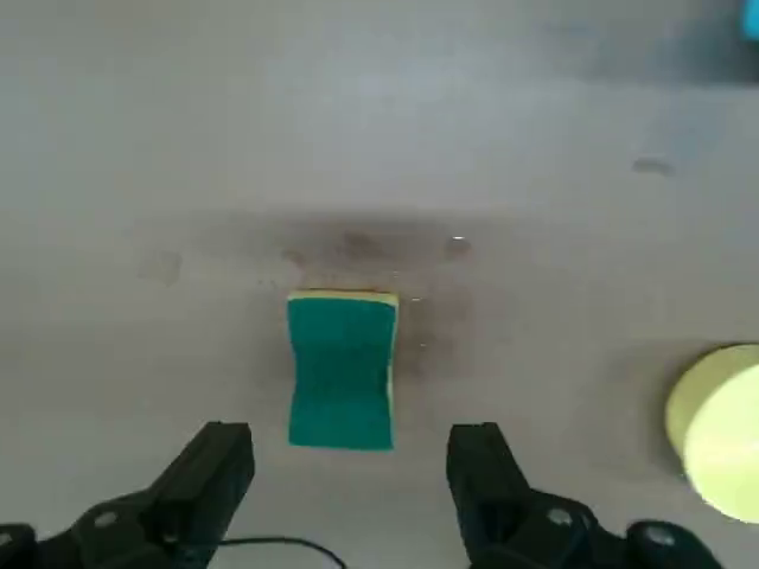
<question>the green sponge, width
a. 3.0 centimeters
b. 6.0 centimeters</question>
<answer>b</answer>
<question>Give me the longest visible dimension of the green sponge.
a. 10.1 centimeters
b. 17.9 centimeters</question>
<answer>a</answer>
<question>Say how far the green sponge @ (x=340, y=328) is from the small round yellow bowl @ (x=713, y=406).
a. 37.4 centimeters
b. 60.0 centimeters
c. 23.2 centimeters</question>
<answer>c</answer>
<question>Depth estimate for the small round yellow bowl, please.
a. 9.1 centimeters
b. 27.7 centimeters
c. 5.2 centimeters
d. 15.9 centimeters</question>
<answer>b</answer>
